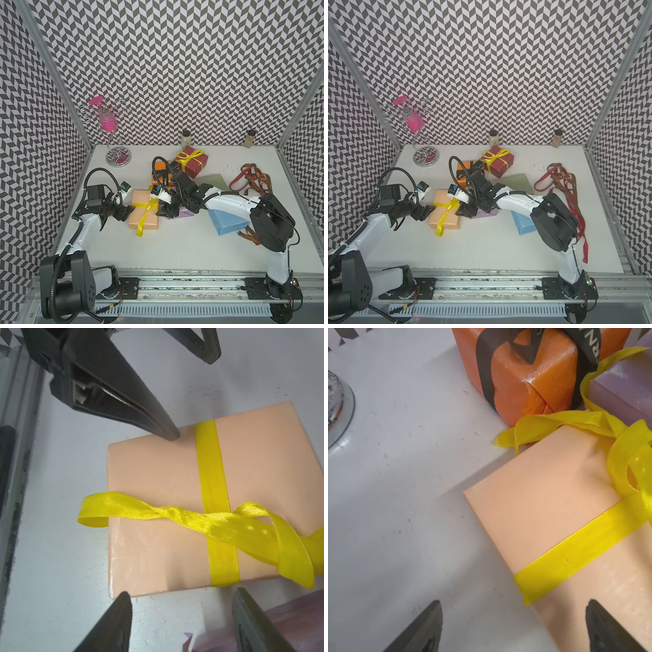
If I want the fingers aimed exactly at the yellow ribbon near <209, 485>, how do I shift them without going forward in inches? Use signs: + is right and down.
1.4, -1.0

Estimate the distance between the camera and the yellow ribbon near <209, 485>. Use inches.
6.1

